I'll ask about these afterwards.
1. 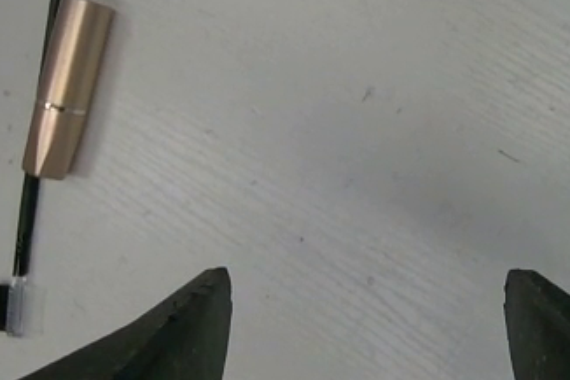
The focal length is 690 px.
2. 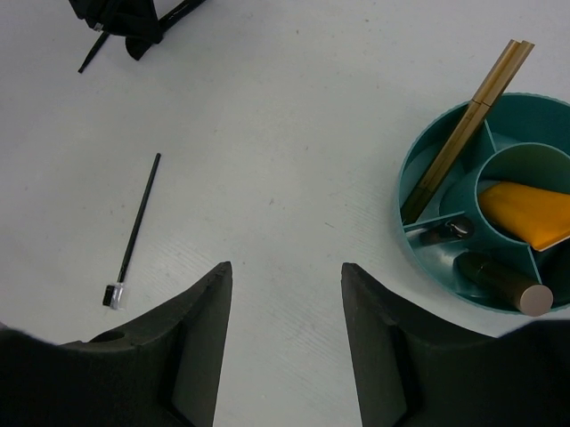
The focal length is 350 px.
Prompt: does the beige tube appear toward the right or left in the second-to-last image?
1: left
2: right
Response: 1

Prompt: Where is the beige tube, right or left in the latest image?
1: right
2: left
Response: 1

